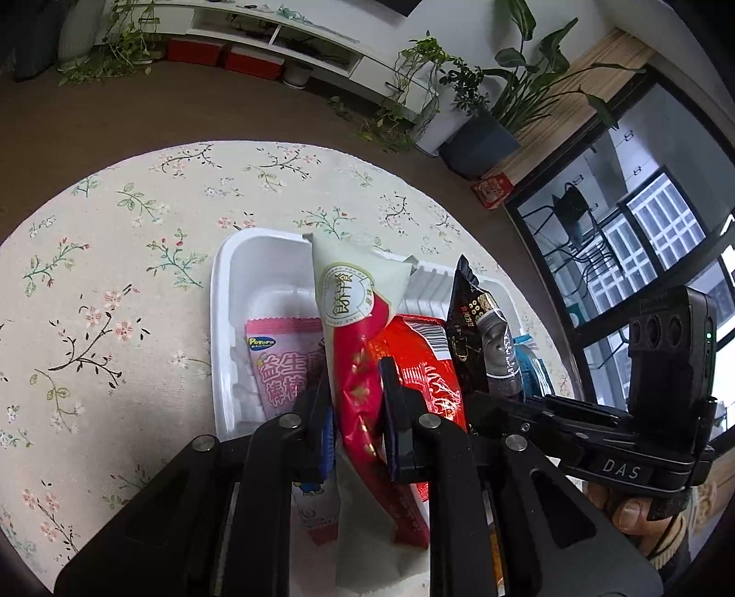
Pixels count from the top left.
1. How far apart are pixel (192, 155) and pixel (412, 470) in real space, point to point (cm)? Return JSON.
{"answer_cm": 25.1}
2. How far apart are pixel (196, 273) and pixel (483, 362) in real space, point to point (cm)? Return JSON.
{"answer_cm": 17.8}
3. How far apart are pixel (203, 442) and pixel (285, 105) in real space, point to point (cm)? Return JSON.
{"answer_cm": 175.6}
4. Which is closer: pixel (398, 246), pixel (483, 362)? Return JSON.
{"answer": "pixel (483, 362)"}
